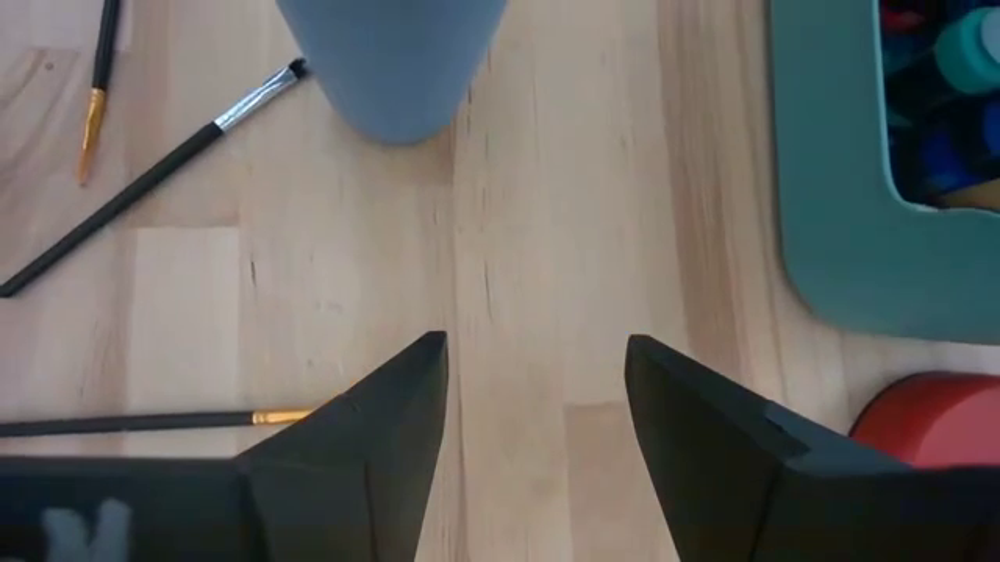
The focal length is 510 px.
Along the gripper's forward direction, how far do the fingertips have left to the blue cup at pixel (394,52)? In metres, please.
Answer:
Still 0.061 metres.
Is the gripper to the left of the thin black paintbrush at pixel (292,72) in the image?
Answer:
no
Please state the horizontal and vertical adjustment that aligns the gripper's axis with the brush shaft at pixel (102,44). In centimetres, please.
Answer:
You'd move 18.0 centimetres to the left and 7.6 centimetres up.
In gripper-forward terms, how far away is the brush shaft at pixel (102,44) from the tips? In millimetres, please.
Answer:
141 millimetres from the fingertips.
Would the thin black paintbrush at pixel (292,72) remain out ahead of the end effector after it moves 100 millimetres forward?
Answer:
yes
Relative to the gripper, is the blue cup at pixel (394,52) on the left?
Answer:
yes
